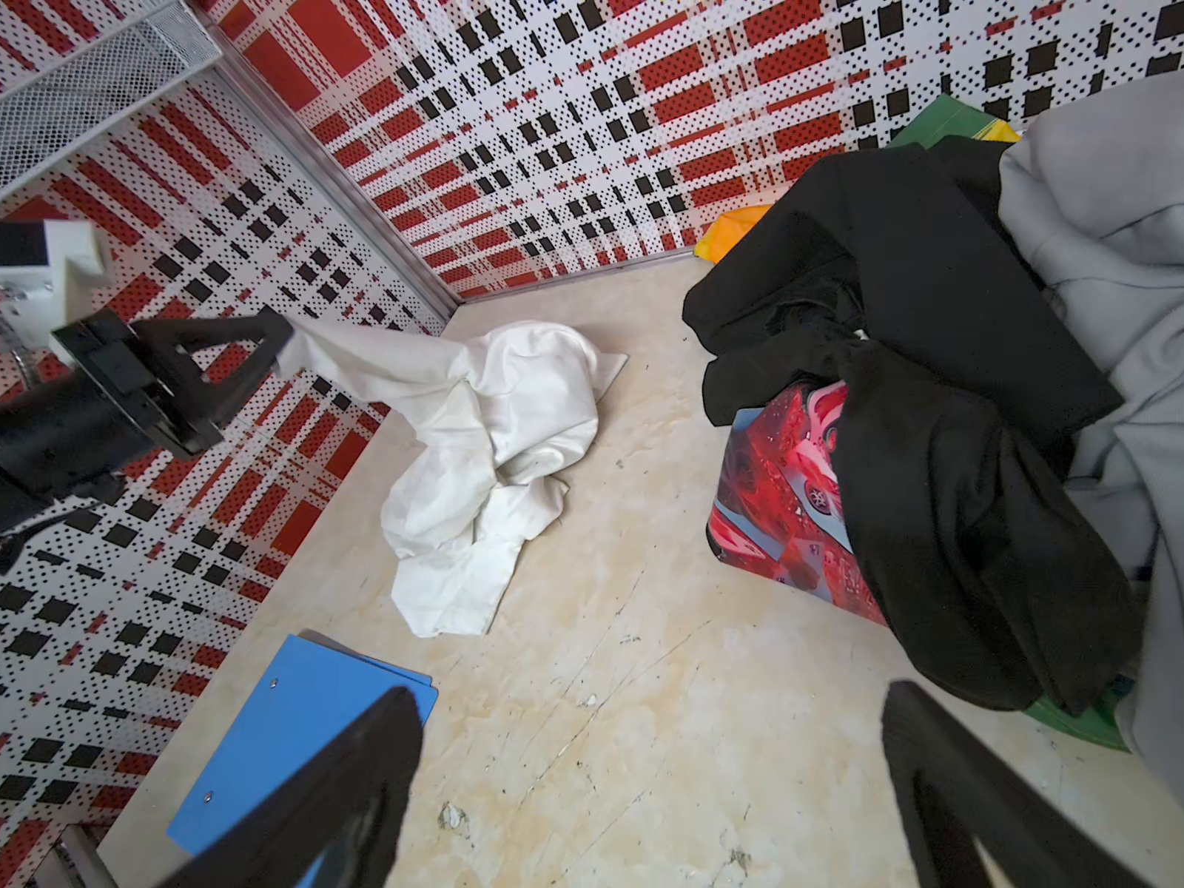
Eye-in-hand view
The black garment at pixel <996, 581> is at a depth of 174 mm.
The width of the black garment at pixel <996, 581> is 80 mm.
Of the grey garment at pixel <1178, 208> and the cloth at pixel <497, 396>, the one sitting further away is the cloth.
